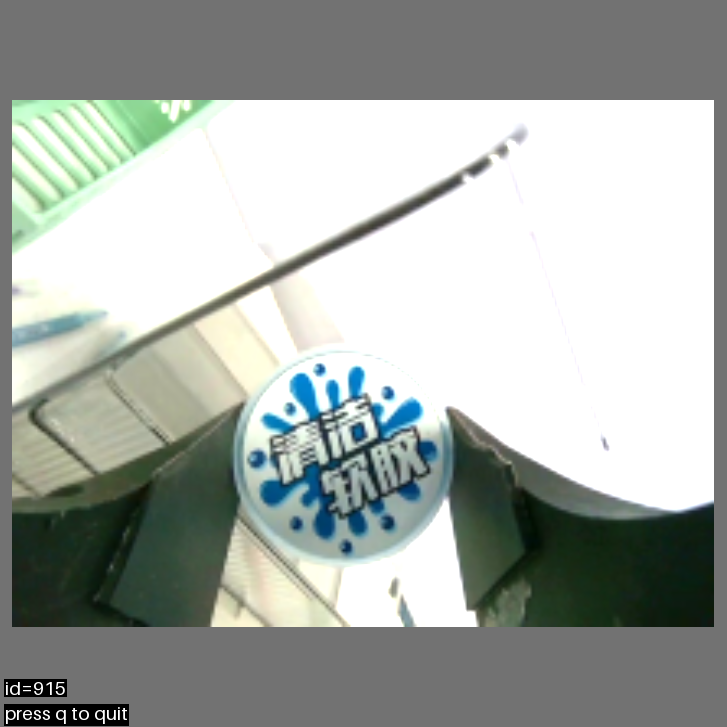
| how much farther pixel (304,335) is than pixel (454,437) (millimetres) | 463 |
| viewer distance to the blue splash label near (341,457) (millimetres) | 136 |
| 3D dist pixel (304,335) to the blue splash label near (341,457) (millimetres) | 474 |
